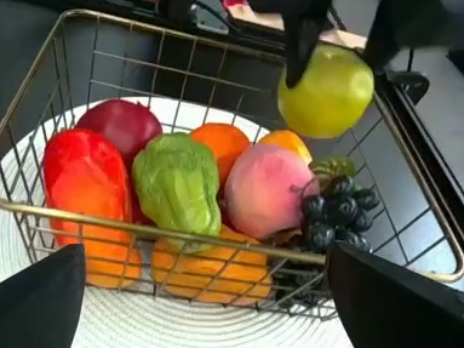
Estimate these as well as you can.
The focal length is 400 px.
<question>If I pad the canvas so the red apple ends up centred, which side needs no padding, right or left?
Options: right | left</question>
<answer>right</answer>
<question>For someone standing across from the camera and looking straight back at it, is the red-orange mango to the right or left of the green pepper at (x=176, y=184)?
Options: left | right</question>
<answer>right</answer>
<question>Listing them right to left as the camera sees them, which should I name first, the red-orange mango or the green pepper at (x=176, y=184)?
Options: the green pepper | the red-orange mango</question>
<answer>the green pepper</answer>
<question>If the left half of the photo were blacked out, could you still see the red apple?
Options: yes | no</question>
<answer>no</answer>
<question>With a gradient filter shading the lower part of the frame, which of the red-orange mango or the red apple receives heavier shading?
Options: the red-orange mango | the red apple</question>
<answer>the red-orange mango</answer>
